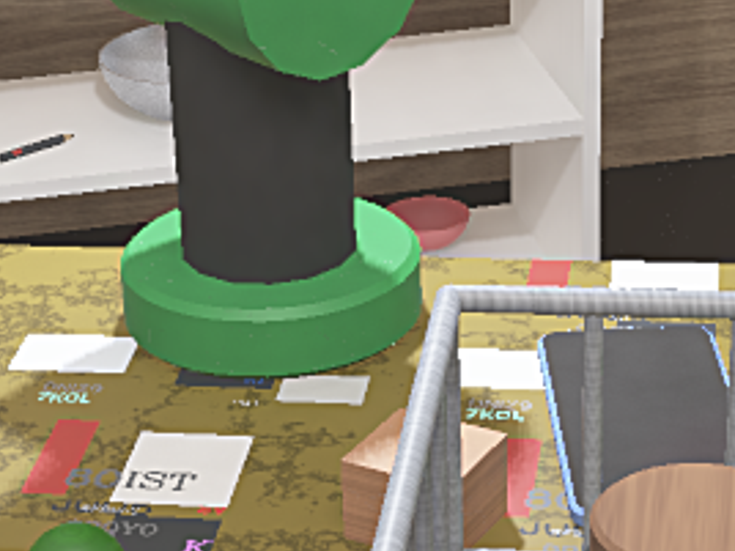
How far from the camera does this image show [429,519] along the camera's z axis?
2.633 feet

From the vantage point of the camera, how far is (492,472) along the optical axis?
3.091 feet

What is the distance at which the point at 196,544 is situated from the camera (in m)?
0.947

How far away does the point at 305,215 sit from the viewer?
1068mm
